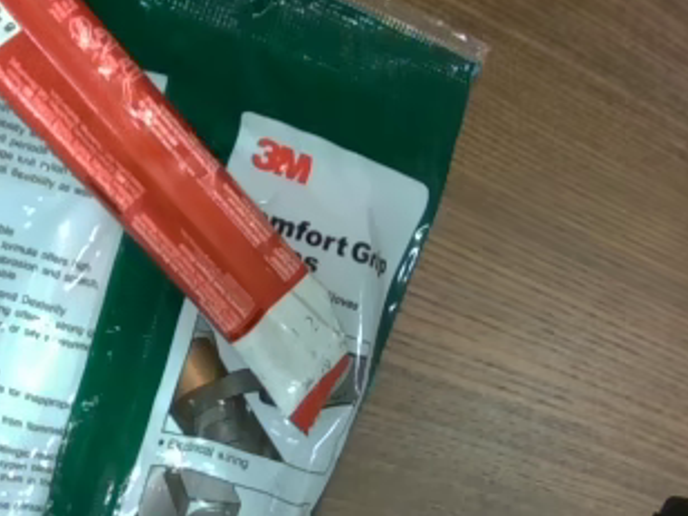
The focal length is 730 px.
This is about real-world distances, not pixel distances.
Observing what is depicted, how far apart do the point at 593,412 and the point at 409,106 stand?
0.128 meters

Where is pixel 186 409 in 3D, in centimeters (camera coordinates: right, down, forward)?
(-4.1, 3.9, 18.2)

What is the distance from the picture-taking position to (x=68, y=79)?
0.153 m

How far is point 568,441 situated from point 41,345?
0.179 m

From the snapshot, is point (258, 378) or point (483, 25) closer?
point (258, 378)

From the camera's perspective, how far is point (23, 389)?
0.165 meters

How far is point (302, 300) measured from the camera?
17.7 cm

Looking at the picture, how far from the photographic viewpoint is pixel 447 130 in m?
0.216

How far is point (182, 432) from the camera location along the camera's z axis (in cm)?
18.2

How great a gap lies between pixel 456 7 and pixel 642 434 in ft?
0.537

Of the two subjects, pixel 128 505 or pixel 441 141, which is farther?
pixel 441 141

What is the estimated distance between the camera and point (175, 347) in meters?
0.180

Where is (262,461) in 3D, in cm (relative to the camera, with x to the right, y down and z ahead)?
(-2.2, 5.4, 19.0)

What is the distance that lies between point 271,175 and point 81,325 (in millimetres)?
60

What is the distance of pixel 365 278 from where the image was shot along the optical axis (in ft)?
0.657

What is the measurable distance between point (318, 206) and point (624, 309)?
5.07 inches

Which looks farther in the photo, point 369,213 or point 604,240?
point 604,240

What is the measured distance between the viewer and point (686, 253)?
10.69 inches

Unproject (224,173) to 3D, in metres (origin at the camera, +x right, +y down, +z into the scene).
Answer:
(-0.028, -0.020, 0.170)

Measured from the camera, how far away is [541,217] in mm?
242

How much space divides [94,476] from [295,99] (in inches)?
4.29

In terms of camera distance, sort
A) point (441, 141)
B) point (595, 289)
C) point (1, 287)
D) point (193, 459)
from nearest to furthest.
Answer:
point (1, 287), point (193, 459), point (441, 141), point (595, 289)

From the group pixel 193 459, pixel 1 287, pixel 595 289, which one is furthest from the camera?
pixel 595 289
